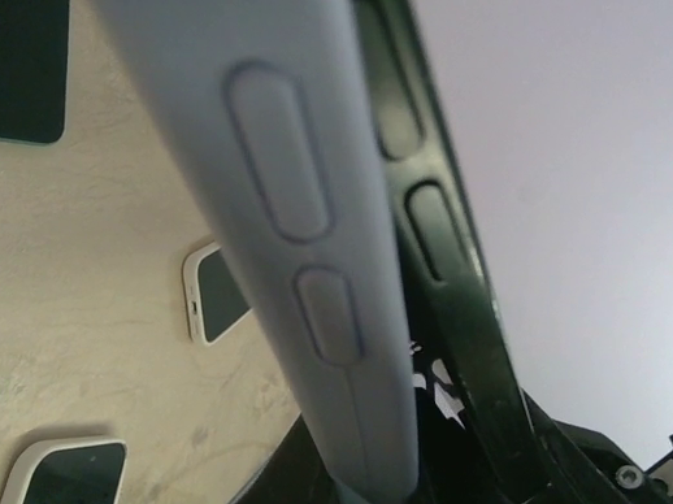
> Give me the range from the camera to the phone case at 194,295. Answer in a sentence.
The distance from the camera to the phone case at 194,295 is 385 mm.
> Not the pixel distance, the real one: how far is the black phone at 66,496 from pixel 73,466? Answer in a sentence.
A string stretched from the black phone at 66,496 to pixel 73,466 would measure 15 mm.
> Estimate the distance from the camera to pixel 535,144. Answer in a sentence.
From the viewpoint of this photo, pixel 535,144 is 683 mm away.
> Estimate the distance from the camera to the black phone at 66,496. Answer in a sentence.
The range from the camera to the black phone at 66,496 is 284 mm.
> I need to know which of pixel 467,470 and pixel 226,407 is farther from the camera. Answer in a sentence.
Comparing pixel 226,407 and pixel 467,470, the more distant object is pixel 226,407.
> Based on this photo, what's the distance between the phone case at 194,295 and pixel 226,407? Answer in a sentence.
The Euclidean distance from the phone case at 194,295 to pixel 226,407 measures 133 mm.
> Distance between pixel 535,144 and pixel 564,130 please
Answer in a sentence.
The actual distance between pixel 535,144 and pixel 564,130 is close to 41 mm.
